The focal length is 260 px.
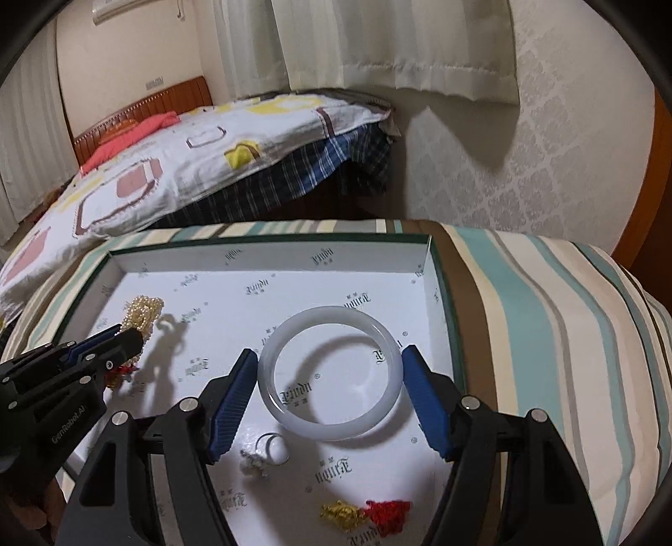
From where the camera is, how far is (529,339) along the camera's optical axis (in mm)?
135

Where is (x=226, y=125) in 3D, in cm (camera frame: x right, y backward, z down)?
(-29.2, -59.3, -47.0)

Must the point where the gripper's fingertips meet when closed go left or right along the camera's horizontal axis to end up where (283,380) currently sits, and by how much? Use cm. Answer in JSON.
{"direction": "left", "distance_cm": 2.7}

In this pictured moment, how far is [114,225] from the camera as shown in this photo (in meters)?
0.393

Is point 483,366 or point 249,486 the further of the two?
point 483,366

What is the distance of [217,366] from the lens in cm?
15.4

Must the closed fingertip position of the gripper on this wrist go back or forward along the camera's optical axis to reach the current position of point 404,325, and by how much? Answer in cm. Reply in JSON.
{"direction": "forward", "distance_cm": 3.0}

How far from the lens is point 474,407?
0.065m

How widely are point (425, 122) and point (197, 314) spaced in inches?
28.80

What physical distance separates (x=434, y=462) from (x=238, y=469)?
10.5cm

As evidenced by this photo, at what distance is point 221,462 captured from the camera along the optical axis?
0.111 meters

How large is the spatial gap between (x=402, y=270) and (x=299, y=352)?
0.312 feet

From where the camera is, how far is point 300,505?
0.311ft

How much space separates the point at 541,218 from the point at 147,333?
2.458 ft

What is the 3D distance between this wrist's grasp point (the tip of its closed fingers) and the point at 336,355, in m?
0.024

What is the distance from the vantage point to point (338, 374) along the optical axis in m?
0.144

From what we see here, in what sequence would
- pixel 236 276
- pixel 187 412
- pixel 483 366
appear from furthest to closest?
1. pixel 236 276
2. pixel 483 366
3. pixel 187 412

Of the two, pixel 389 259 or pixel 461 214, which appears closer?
pixel 389 259

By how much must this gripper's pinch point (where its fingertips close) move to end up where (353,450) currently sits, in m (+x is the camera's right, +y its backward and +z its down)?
(0.013, 0.016, 0.047)

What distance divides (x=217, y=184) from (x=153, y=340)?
44.2 cm

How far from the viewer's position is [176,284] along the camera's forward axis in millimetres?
210

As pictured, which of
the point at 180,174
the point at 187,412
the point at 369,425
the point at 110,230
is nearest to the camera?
the point at 187,412

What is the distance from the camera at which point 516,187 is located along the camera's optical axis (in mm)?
470

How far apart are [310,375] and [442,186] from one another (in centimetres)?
72.9

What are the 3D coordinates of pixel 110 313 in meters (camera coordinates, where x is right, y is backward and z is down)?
(-0.228, -0.197, 0.027)

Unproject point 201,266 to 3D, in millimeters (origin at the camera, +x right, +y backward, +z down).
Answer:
(-113, -213, -19)

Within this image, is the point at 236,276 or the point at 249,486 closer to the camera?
the point at 249,486
